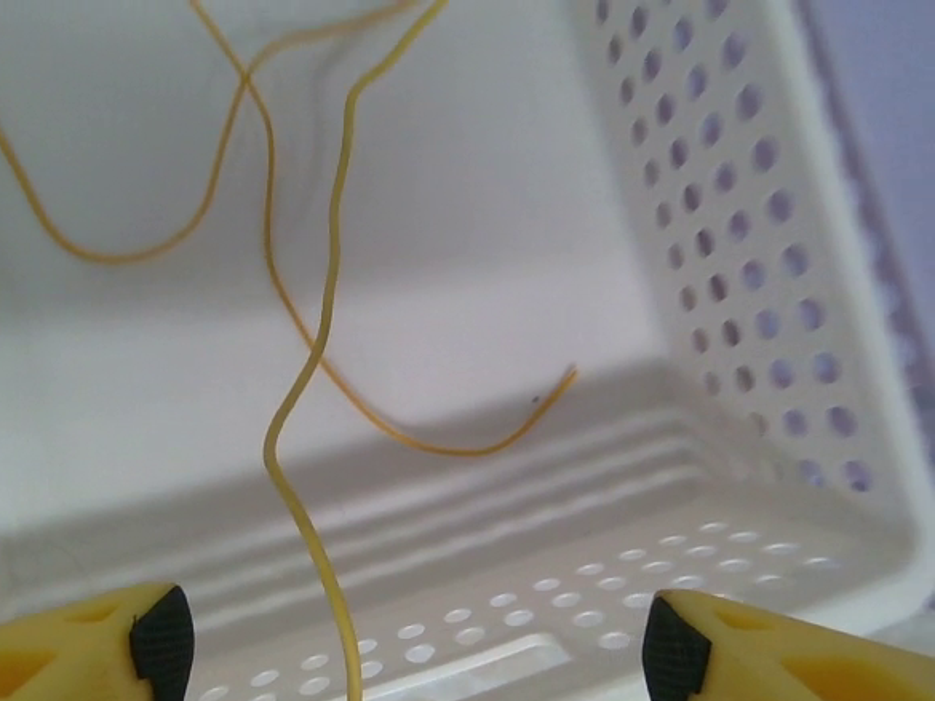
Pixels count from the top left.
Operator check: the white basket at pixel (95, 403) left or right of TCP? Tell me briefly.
Should be left.
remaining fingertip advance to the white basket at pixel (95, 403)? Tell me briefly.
That'd be 10.6 centimetres.
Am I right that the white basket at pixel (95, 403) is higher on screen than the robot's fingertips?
Yes.
